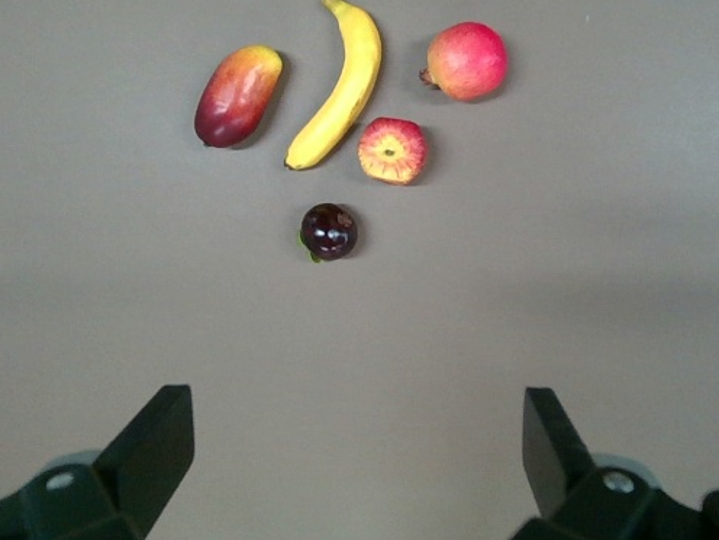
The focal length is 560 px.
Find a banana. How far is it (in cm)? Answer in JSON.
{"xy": [345, 103], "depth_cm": 57.9}
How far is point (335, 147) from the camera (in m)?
0.626
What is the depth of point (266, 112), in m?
0.632
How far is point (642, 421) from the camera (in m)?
0.608
